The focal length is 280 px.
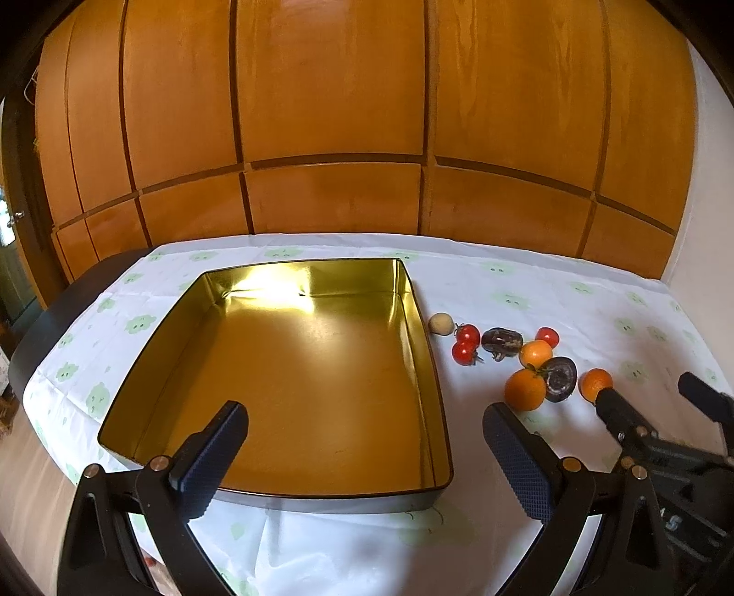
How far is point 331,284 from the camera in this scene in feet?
1.206

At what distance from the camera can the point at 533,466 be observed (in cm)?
6.5

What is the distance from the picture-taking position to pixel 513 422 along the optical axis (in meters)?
0.086

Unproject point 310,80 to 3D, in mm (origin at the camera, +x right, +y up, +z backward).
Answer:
(-99, 439, -382)

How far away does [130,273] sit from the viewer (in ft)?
1.620

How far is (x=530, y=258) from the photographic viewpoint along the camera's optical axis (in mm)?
482

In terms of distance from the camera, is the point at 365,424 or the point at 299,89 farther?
the point at 299,89

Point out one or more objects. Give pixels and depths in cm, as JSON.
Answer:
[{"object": "gold metal tin", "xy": [427, 349], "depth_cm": 22.7}]

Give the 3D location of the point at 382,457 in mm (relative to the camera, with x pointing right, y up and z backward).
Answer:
(15, -112, -205)

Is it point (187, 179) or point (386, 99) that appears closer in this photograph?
point (386, 99)

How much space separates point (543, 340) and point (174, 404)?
0.402 meters

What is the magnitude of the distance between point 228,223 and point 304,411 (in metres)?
0.539

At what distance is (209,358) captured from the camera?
28.7cm

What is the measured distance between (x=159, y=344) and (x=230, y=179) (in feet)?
1.437

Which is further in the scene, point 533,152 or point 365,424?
point 533,152

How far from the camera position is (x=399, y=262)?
0.336 meters

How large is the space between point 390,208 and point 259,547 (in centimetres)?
56.2

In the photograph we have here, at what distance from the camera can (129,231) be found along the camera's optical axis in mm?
626
